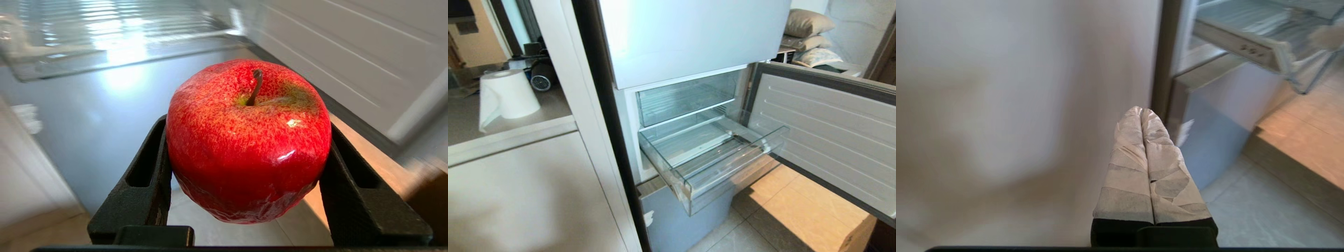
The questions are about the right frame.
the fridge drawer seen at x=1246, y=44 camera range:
43 cm
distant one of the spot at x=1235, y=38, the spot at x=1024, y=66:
the spot at x=1235, y=38
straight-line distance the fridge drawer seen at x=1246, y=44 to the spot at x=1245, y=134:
68 cm
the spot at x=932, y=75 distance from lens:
26 cm
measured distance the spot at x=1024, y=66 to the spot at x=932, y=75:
10 cm
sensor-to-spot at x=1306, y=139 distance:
139 cm
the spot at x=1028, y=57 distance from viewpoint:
32 cm
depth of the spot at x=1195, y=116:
57 cm
